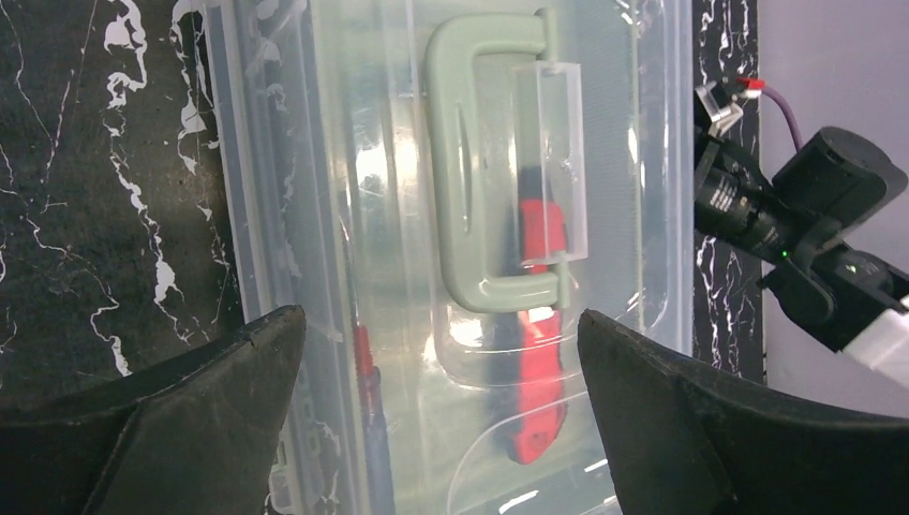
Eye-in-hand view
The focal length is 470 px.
- On which side, left or right, of the fingers is the pale green handle at <488, 161>?
= right
- Determine the axial distance between the fingertips and the pale green handle at <488, 161>. In mm, please. No need to be exact.
= 64
